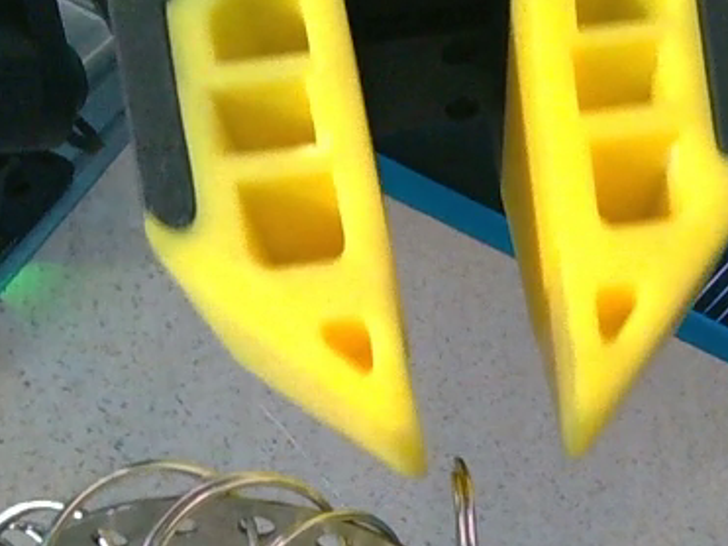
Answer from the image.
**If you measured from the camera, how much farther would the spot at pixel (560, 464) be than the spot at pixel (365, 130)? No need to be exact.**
41 centimetres

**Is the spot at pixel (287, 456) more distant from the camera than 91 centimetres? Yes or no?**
No

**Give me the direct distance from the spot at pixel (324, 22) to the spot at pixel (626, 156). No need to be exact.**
4 centimetres

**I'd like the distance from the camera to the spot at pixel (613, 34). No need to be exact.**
9 centimetres

